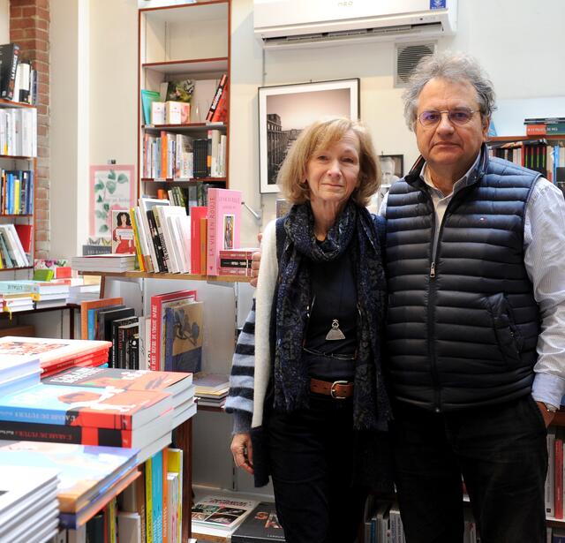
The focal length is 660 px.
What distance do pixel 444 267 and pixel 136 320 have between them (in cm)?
170

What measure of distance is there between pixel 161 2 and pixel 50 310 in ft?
8.65

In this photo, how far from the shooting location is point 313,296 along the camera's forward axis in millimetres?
1640

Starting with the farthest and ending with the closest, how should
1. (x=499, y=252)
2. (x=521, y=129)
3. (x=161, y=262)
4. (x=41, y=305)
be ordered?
(x=521, y=129) > (x=41, y=305) > (x=161, y=262) > (x=499, y=252)

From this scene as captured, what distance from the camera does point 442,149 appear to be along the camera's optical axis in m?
1.57

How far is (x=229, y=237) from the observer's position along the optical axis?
2738 millimetres

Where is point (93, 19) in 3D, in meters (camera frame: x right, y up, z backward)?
(-1.44, 1.91, -5.05)

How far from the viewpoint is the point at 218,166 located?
4707 mm

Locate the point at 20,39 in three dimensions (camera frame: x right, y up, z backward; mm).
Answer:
(-1968, 1745, -4996)

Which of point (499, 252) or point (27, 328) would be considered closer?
point (499, 252)

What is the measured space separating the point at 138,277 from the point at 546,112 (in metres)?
2.60

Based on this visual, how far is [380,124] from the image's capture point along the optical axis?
4301mm

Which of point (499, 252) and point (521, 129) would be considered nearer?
point (499, 252)

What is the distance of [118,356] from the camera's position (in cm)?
282

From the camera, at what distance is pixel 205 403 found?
2666 mm

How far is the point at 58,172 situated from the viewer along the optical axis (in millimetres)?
5086

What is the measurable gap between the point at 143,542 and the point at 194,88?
425 centimetres

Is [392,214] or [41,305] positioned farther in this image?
[41,305]

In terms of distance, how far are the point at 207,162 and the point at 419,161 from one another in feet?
10.4

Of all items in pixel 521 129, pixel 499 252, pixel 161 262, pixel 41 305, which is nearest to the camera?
pixel 499 252

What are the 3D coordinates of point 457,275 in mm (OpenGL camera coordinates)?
(409, -8, -1553)

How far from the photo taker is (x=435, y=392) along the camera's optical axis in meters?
1.57

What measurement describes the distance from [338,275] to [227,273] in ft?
3.49
